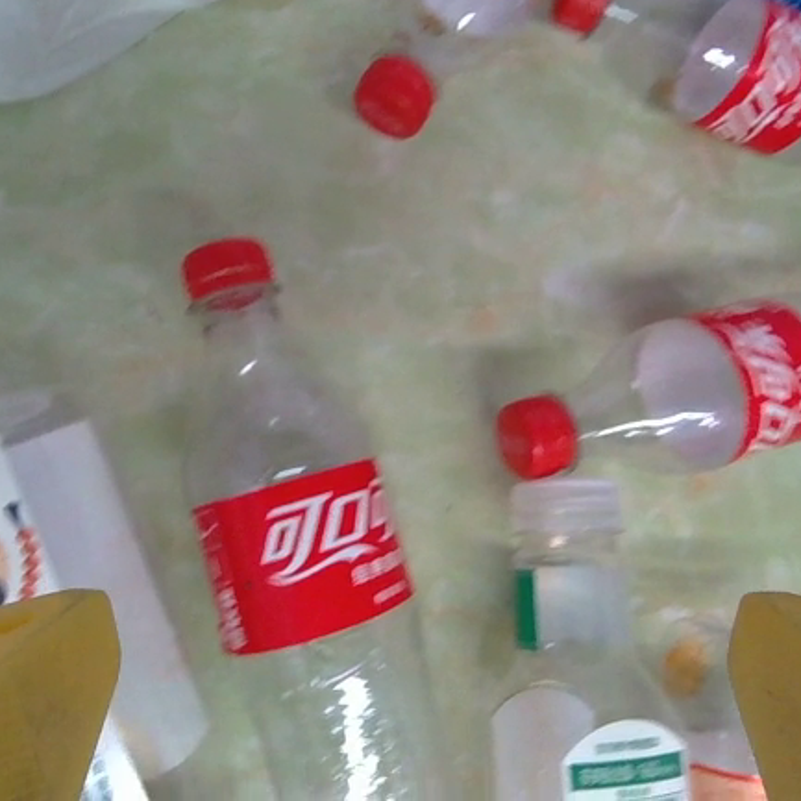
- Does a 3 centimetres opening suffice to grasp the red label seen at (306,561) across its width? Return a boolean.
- False
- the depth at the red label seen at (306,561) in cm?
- Approximately 20.7 centimetres.
